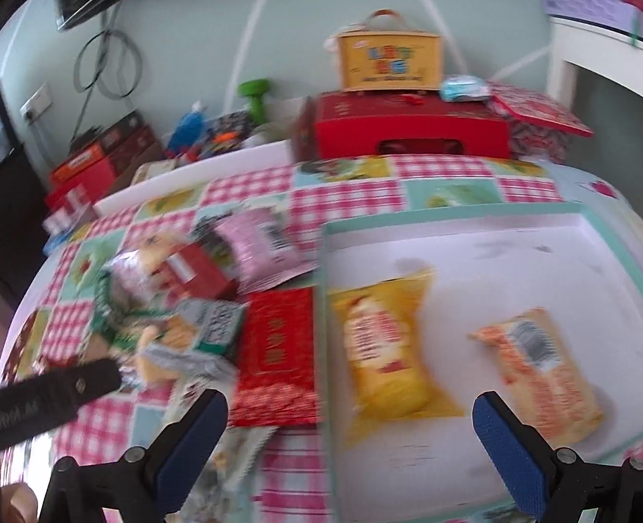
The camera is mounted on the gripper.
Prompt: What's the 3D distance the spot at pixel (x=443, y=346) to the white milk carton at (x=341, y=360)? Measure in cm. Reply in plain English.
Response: I don't see a white milk carton.

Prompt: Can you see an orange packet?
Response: Yes

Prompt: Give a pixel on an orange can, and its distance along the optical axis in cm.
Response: I can't see the orange can here.

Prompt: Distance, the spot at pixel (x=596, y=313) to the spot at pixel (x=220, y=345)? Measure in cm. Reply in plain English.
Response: The spot at pixel (x=220, y=345) lies at a distance from the spot at pixel (x=596, y=313) of about 29.2 centimeters.

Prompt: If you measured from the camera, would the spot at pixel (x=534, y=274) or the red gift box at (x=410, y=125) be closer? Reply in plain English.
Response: Between the spot at pixel (x=534, y=274) and the red gift box at (x=410, y=125), the one more in the foreground is the spot at pixel (x=534, y=274).

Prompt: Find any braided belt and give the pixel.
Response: No braided belt in view, so I can't say.

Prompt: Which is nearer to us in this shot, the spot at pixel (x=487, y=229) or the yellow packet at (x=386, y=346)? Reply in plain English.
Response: Looking at the spot at pixel (x=487, y=229) and the yellow packet at (x=386, y=346), the camera sits closer to the yellow packet at (x=386, y=346).

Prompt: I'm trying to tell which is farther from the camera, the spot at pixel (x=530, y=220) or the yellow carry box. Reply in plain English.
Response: Between the spot at pixel (x=530, y=220) and the yellow carry box, the greater distance from the camera belongs to the yellow carry box.

